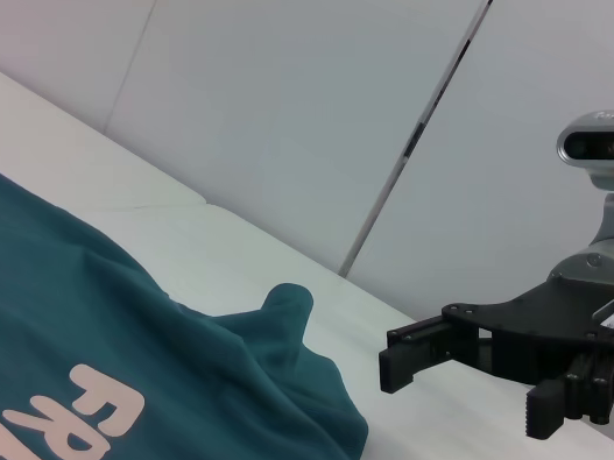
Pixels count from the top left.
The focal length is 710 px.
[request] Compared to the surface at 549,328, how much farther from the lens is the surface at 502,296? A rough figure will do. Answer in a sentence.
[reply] The surface at 502,296 is more remote from the camera than the surface at 549,328 by 42 cm.
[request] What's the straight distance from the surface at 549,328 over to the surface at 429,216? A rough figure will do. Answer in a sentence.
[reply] In the real scene, the surface at 549,328 and the surface at 429,216 are separated by 45 cm, point to point.
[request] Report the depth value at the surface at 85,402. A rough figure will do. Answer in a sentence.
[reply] In this image, the depth of the surface at 85,402 is roughly 36 cm.
